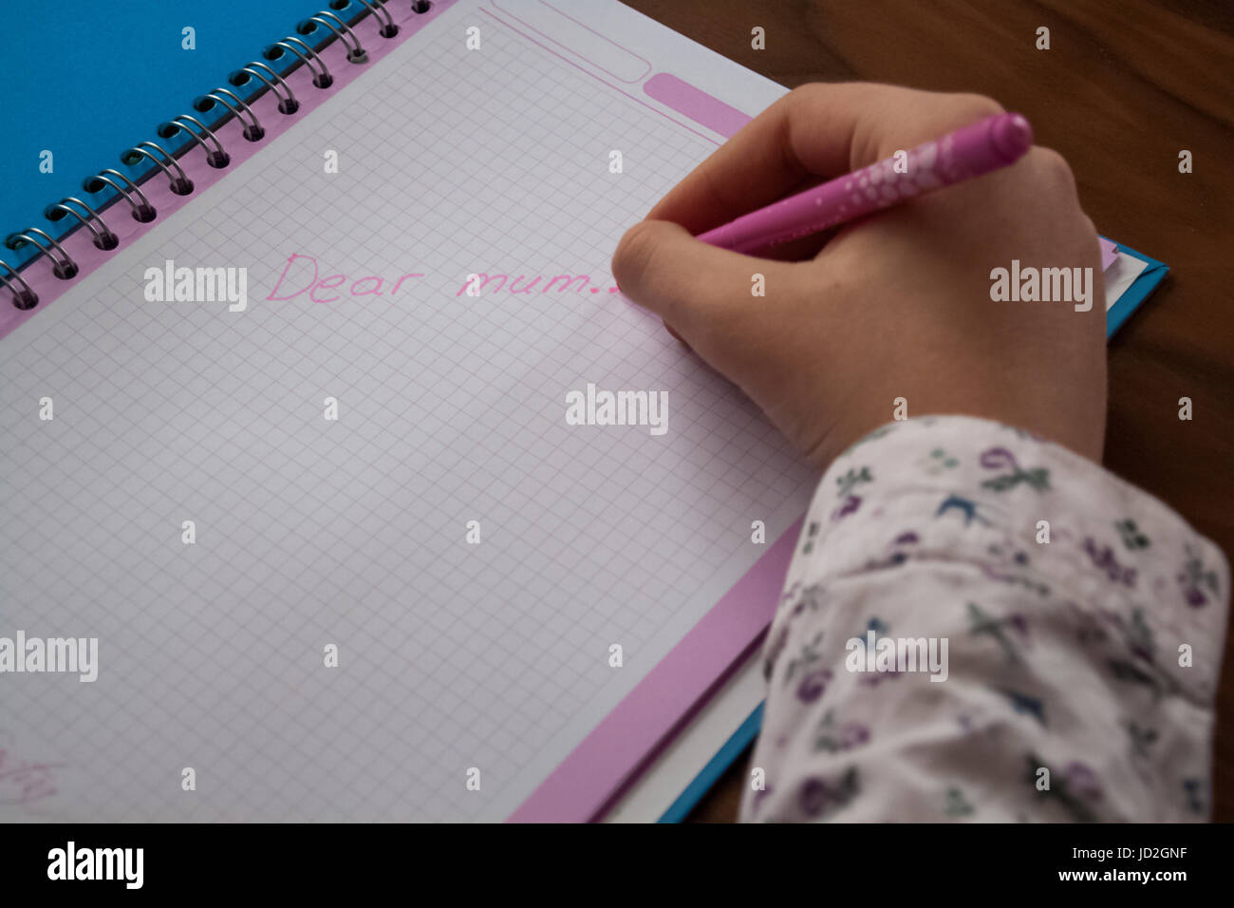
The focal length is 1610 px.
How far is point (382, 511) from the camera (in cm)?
34.6
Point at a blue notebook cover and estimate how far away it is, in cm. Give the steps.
Pixel: (757, 718)
Edge pixels: (663, 822), (1161, 263)
Span in the image = √((1161 − 663)² + (822 − 263)²) = 749 px
Real span ≈ 15.0 cm
Distance = focal length × real span / span in the image = 1610 × 15.0 / 749 = 32.2 cm
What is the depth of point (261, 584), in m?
0.34
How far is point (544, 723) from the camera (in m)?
0.32
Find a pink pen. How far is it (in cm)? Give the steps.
Pixel: (881, 185)
Edge pixels: (706, 242), (1032, 128)
Span in the image = √((1032 − 706)² + (242 − 128)²) = 345 px
Real span ≈ 6.8 cm
Distance = focal length × real span / span in the image = 1610 × 6.8 / 345 = 31.7 cm
